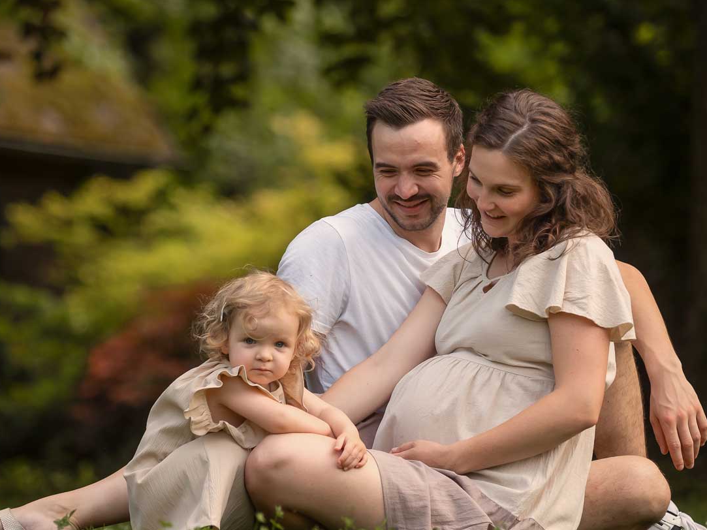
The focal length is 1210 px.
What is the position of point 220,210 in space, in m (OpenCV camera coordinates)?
(-1.83, -0.75, 16.74)

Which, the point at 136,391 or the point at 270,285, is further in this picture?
the point at 136,391

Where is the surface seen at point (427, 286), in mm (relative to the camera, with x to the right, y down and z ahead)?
(276, 79, 4501)

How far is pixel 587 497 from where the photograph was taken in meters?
4.22

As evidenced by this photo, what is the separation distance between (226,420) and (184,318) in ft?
26.2

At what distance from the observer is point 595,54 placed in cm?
1031

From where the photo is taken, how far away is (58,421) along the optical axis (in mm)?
12500

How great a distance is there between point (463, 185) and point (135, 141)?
14.8m

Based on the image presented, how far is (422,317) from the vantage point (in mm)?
4481

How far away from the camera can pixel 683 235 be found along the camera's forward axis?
10228 mm

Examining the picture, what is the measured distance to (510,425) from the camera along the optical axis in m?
3.94

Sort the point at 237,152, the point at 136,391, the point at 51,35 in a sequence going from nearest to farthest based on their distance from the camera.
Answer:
the point at 51,35
the point at 136,391
the point at 237,152

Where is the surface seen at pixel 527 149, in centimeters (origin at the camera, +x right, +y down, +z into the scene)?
(59, -39, 407)

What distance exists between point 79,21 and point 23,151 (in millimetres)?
2870

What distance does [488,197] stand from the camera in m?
4.12

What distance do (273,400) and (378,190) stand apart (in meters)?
1.06

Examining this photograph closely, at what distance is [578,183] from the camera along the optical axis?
4.19 m

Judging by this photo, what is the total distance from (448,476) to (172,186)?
14675mm

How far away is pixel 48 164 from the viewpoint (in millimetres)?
19841

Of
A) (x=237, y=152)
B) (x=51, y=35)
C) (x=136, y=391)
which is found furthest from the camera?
(x=237, y=152)

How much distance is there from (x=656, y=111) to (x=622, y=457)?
621 cm

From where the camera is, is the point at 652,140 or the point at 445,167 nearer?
the point at 445,167
